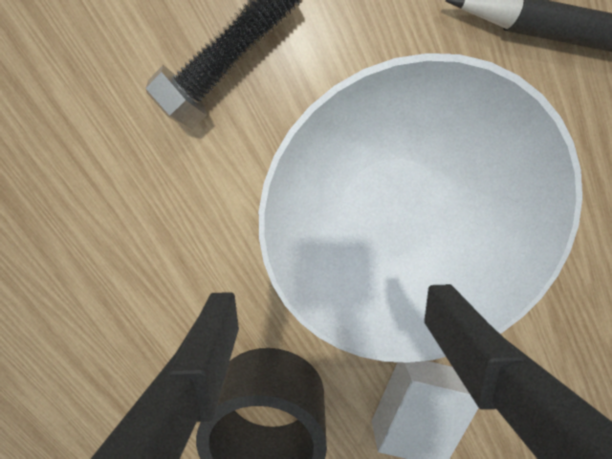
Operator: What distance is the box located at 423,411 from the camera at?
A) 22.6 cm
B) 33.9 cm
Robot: A
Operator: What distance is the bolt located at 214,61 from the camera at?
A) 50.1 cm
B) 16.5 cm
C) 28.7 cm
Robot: B
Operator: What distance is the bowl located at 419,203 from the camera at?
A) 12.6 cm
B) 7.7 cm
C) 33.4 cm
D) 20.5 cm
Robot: D
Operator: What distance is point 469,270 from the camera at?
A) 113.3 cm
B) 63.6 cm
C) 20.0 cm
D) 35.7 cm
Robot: C
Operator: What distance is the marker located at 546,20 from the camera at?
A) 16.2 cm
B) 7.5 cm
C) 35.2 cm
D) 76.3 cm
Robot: A
